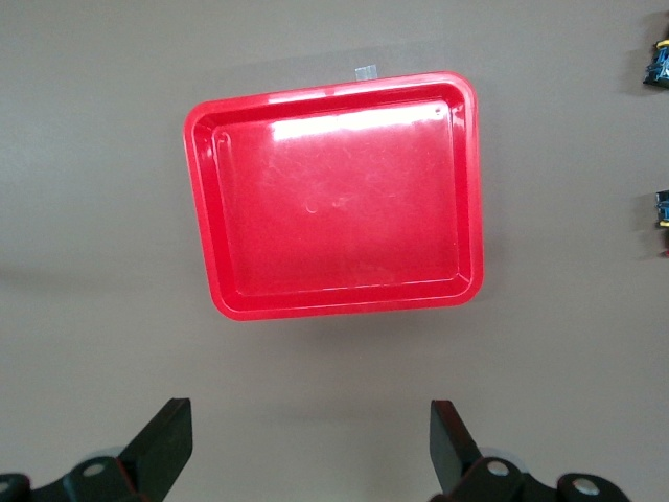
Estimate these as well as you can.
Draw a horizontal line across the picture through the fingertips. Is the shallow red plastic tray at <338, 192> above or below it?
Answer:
Above.
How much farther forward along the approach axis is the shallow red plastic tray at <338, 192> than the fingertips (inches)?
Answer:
13.3 in.
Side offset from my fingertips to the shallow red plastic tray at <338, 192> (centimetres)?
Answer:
Right by 1.0 cm.
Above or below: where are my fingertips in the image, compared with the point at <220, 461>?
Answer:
Above.
